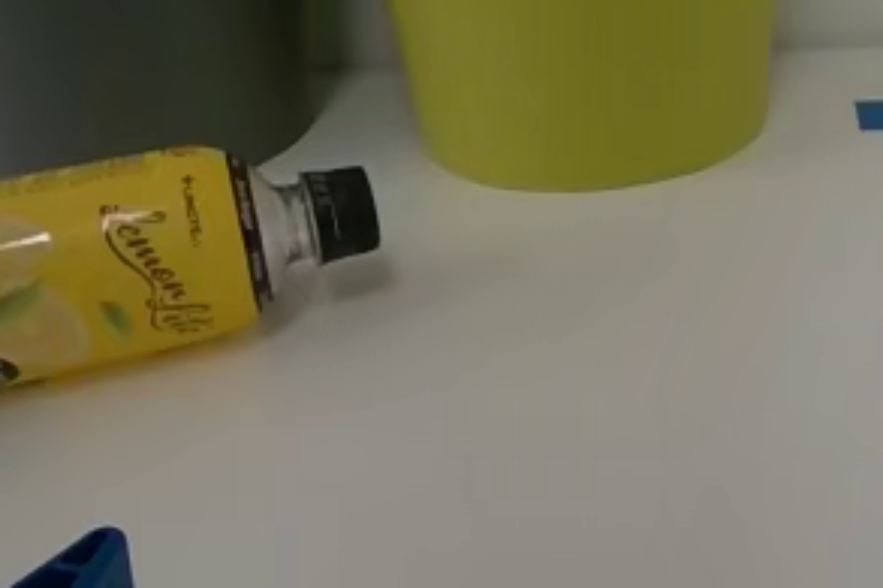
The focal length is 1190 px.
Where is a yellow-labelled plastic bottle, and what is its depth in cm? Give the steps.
Location: (46, 275)
Opposite edges: (85, 166), (124, 361)
Span in pixels = sqrt((124 - 85)^2 + (361 - 166)^2) = 199 px
Physical span: about 6.2 cm
Distance from the camera = focal length * physical span / span in pixels = 1190 * 6.2 / 199 = 37.1 cm
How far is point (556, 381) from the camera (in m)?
0.360
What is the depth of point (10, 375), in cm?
36.2
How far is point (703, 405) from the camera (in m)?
0.343
